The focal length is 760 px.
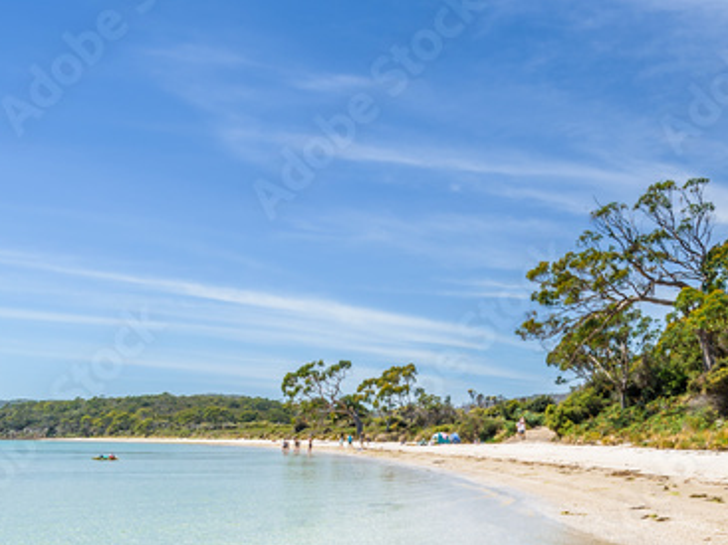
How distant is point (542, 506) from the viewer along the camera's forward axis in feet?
65.3

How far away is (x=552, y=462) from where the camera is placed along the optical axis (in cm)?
3840

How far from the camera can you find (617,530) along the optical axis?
48.6 ft

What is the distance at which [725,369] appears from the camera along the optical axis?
37174mm

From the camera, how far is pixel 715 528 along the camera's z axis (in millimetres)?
14203

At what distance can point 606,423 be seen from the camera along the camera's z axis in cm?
4764

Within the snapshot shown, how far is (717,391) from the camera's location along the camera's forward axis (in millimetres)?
37768

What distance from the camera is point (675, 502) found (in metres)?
18.9
